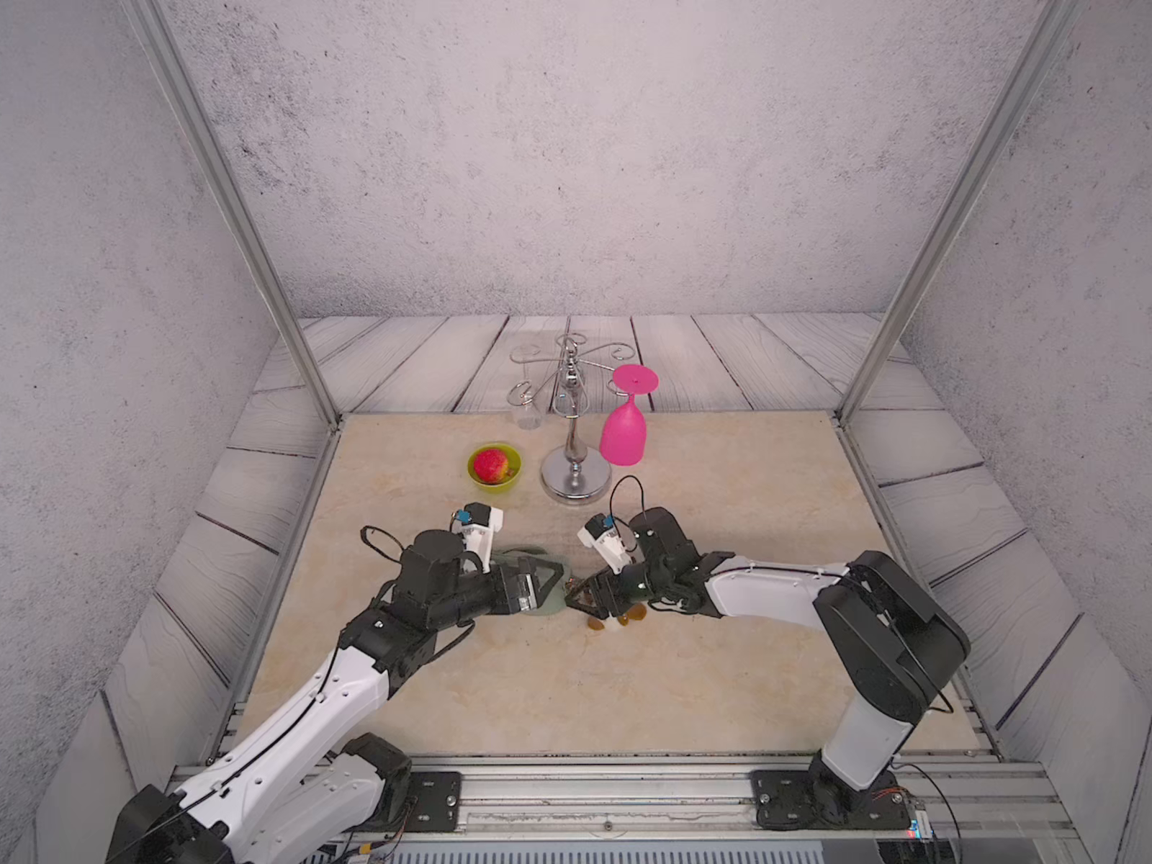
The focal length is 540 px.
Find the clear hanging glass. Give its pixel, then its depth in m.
(528, 410), 1.063 m
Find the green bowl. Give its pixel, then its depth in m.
(514, 461), 1.099 m
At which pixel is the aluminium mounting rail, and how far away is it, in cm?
(633, 809), 74.8 cm
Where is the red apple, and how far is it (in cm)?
(489, 464), 106.8 cm
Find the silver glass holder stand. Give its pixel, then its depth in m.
(575, 474), 1.113 m
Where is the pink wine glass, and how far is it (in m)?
(623, 435), 0.951 m
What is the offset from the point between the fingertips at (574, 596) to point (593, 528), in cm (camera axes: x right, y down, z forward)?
2.7, -11.6, -4.8
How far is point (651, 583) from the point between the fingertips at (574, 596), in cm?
15.4
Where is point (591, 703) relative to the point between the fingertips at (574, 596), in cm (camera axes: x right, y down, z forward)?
2.4, 15.2, -4.7
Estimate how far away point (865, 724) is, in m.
0.561
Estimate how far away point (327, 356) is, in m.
1.152
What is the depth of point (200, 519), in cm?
82.4
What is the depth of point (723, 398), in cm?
124.2
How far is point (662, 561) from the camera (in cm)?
73.3
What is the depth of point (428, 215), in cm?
92.9
